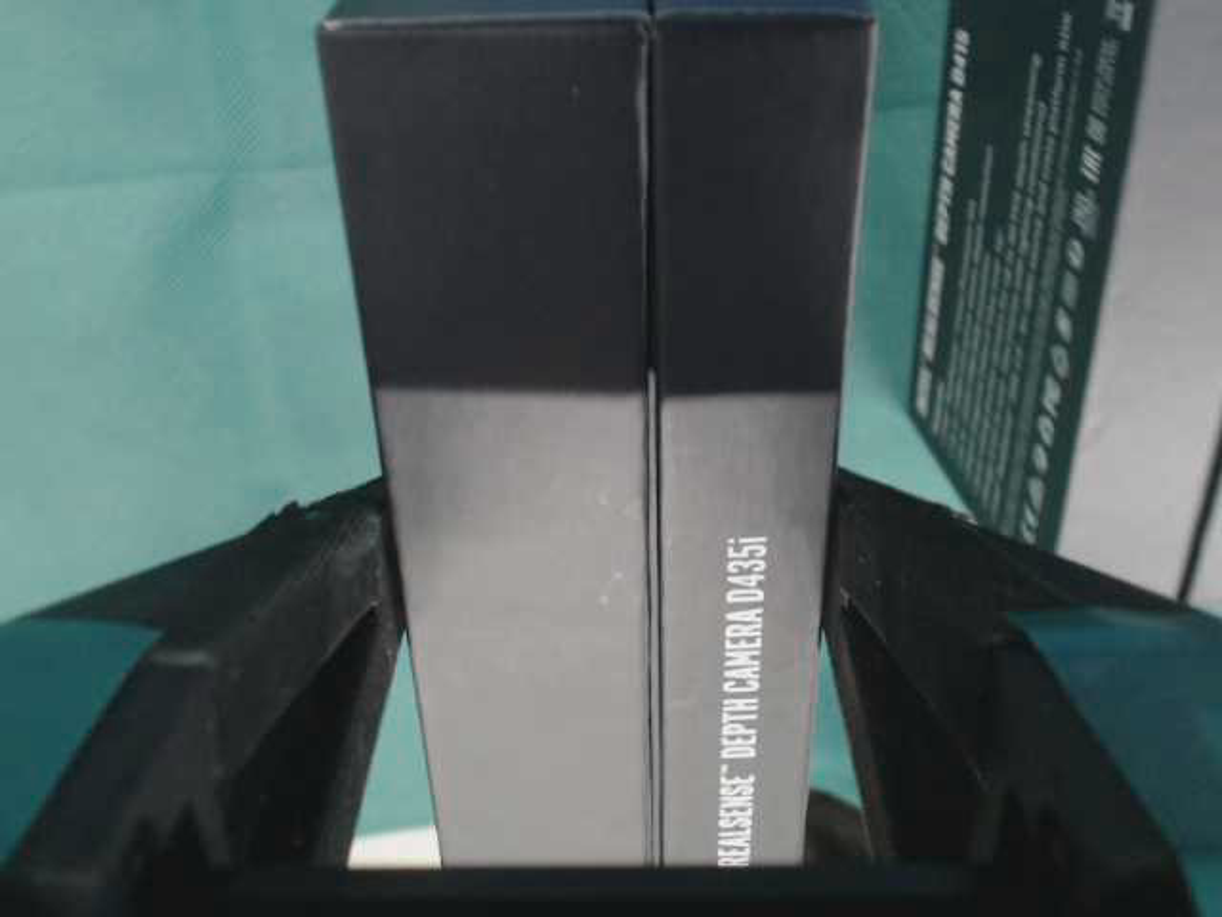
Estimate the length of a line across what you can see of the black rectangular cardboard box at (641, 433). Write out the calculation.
Real size ≈ 5.3 cm
Endpoints: (379, 433), (837, 433)
Size in pixels = 837 − 379 = 458 px
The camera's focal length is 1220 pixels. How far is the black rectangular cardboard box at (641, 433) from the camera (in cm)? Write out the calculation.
Depth = focal length × real size / size in pixels = 1220 × 5.3 / 458 = 14.1 cm
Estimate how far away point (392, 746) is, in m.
0.387
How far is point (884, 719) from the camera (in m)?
0.140
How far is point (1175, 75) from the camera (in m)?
0.213
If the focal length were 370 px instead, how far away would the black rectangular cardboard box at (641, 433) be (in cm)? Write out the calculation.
Depth = focal length × real size / size in pixels = 370 × 5.3 / 458 = 4.3 cm
